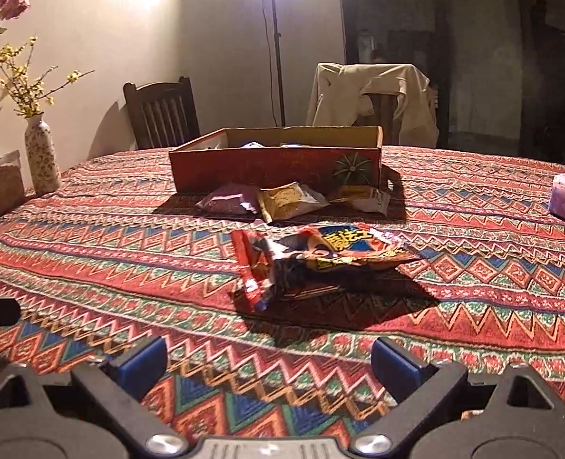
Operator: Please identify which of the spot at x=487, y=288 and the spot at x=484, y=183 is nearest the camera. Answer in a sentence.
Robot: It's the spot at x=487, y=288.
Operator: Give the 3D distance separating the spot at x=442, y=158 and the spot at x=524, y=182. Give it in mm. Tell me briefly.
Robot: Around 199 mm, point to point.
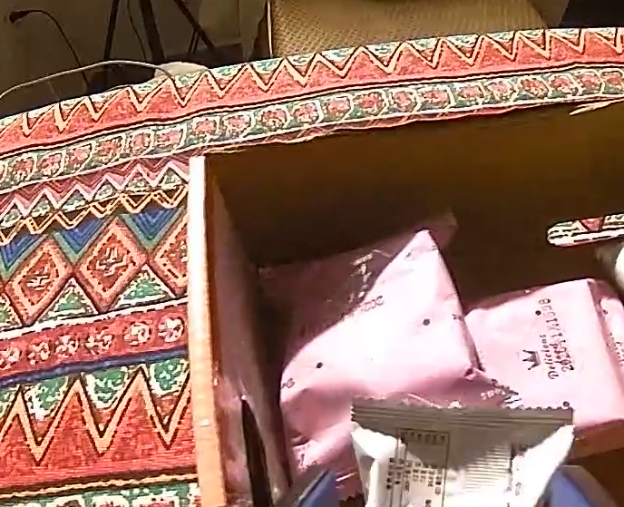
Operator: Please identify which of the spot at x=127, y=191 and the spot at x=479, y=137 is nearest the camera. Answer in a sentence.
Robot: It's the spot at x=479, y=137.
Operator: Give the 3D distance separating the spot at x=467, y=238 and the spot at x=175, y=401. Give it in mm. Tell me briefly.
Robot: Around 127 mm, point to point.
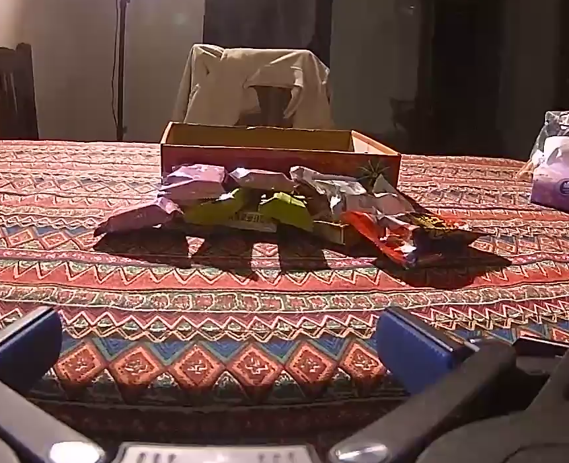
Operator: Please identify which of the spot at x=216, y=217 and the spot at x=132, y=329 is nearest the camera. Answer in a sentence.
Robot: It's the spot at x=132, y=329.
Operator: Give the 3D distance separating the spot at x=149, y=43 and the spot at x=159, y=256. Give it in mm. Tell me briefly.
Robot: Around 1826 mm, point to point.
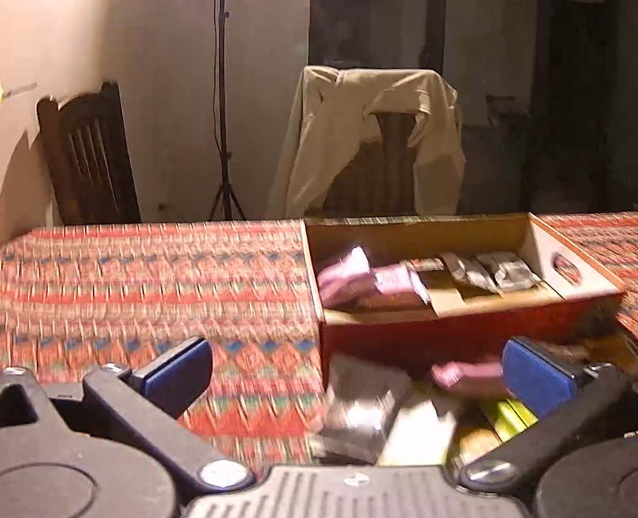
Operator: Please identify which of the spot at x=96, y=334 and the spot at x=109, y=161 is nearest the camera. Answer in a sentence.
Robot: It's the spot at x=96, y=334.
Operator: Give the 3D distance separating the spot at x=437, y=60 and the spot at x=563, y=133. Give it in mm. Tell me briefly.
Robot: Around 821 mm, point to point.
